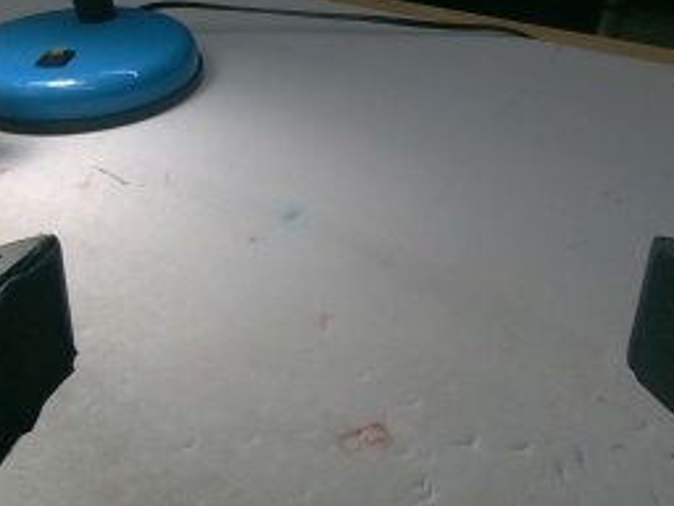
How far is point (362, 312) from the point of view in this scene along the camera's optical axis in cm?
19.4

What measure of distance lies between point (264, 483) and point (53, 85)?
22.9cm

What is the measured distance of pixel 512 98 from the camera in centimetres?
33.0

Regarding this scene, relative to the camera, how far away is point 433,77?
13.82 inches

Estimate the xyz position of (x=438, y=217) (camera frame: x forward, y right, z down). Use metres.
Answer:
(0.238, 0.041, -0.015)

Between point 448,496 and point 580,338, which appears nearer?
point 448,496

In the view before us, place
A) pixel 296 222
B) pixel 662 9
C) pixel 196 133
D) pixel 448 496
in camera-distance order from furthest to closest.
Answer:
pixel 662 9, pixel 196 133, pixel 296 222, pixel 448 496

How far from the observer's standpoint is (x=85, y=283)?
19.8 cm

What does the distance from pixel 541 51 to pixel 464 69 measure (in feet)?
0.219

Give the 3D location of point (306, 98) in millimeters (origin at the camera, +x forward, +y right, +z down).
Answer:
(321, -18, -87)

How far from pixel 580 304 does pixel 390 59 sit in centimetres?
22.8

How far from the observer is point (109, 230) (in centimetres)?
22.1

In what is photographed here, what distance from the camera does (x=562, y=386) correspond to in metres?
0.174

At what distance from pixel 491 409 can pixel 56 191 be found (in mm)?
195

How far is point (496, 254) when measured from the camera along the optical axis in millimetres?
221

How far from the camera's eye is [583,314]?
19.7 centimetres

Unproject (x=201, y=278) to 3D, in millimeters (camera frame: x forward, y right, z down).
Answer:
(203, -49, 9)

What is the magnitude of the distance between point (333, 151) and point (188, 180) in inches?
2.80

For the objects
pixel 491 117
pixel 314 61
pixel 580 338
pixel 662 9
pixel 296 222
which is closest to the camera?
pixel 580 338

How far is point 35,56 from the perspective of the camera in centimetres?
29.7

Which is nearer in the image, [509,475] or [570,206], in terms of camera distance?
[509,475]

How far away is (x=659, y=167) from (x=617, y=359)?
0.135 metres
